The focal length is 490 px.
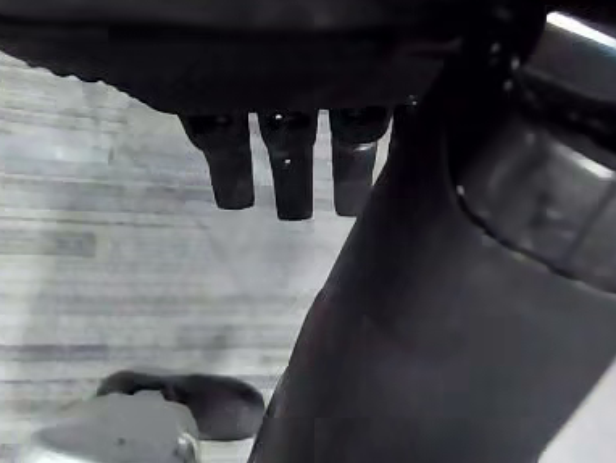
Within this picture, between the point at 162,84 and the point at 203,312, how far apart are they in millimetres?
567

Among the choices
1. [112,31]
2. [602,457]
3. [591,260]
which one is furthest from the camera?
[602,457]

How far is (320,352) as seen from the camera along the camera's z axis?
0.073 meters

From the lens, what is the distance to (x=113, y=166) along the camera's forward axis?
609mm

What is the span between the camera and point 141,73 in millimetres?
79

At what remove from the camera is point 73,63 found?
0.075 meters

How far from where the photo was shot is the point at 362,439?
0.230ft

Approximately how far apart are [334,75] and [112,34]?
1.29 inches

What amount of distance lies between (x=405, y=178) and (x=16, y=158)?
64.0cm

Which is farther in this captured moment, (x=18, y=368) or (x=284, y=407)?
(x=18, y=368)

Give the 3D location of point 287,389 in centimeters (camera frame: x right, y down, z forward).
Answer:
(-0.3, 2.6, 8.1)

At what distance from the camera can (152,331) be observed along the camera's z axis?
615 millimetres

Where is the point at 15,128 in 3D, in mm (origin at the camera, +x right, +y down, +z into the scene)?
(-340, -121, 587)

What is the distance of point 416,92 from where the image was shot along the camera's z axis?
0.078 meters

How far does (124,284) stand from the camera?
60.9 centimetres

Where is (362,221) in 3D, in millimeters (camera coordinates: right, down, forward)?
(7, -1, 64)

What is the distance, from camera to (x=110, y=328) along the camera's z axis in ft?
1.989

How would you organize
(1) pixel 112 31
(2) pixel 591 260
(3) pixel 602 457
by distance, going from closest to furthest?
(2) pixel 591 260 < (1) pixel 112 31 < (3) pixel 602 457

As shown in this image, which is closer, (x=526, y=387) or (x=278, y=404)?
(x=526, y=387)

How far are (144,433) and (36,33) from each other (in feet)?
1.002

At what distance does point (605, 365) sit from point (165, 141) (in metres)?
0.616

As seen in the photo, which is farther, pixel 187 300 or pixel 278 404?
pixel 187 300
